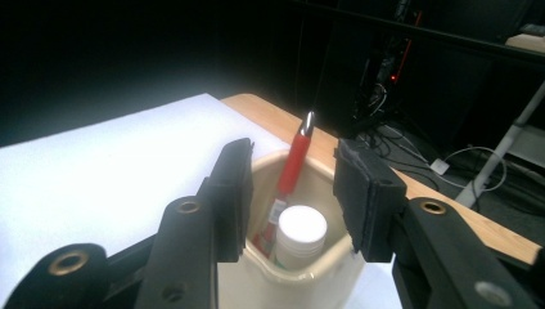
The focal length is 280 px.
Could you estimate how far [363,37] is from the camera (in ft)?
4.420

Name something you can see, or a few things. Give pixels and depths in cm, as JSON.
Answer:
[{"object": "cup", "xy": [321, 271], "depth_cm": 11.9}, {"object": "red pen", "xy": [292, 169], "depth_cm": 17.7}, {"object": "white round-topped cylinder", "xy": [302, 233], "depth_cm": 13.9}]

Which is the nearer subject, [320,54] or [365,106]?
[320,54]

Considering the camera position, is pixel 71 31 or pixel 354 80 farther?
pixel 354 80

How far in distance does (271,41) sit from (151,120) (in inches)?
38.54

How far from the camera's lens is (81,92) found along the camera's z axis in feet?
2.779

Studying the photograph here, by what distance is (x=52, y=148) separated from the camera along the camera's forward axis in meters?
0.348

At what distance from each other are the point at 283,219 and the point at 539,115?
1.506 metres

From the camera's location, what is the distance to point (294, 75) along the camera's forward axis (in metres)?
1.373

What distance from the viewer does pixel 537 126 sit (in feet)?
3.847

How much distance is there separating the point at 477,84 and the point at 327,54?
0.703 meters

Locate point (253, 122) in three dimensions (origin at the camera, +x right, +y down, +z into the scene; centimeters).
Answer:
(-2.8, -4.8, 43.4)

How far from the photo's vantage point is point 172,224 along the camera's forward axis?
0.061 metres

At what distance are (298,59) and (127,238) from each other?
1233 mm

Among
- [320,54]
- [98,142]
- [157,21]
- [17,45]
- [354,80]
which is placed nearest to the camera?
[98,142]

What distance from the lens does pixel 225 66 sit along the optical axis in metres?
1.243

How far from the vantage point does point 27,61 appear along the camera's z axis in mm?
733

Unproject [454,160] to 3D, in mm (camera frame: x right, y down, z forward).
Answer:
(1028, 34, 1565)
